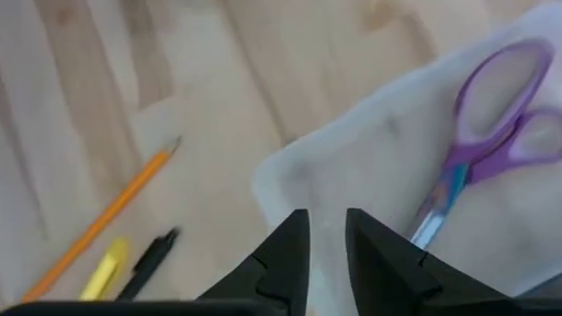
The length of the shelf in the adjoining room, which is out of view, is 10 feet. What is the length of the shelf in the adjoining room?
The shelf in the adjoining room is 10 feet long.
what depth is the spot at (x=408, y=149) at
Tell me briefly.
I'd say 23.4 centimeters.
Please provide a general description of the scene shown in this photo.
A white tray holding a pair of purple-handled scissors rests on a light wooden surface. An orange pencil, a yellow item and a black item lie on the surface to the left of the tray. Black gripper fingers are visible at the bottom edge of the view.
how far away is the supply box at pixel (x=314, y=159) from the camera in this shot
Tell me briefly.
Approximately 24.4 centimeters.
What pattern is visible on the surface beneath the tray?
Wood grain with darker streaks
